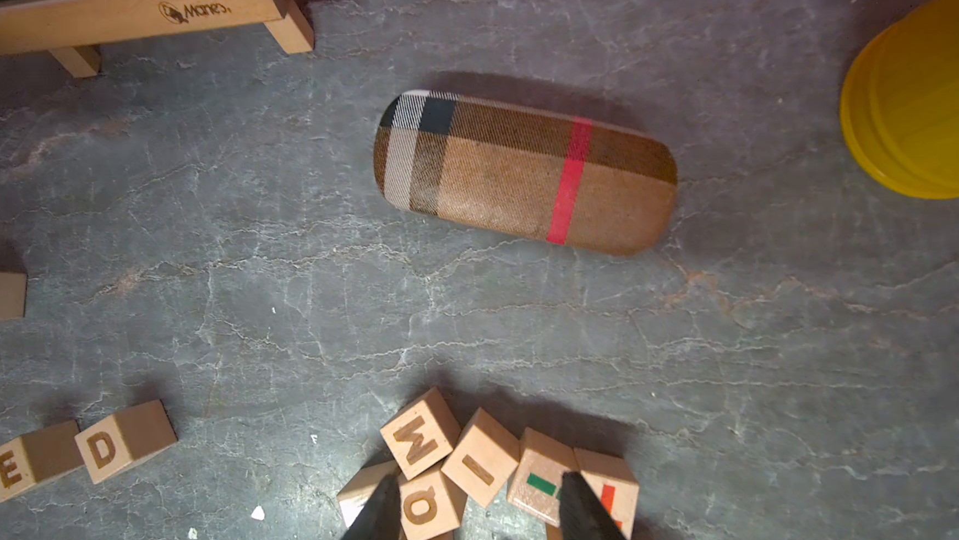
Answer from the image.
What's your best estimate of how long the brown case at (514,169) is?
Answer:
15.8cm
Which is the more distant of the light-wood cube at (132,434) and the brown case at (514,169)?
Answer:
The light-wood cube
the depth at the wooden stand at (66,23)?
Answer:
19.9cm
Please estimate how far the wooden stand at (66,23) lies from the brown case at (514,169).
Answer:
25.3cm
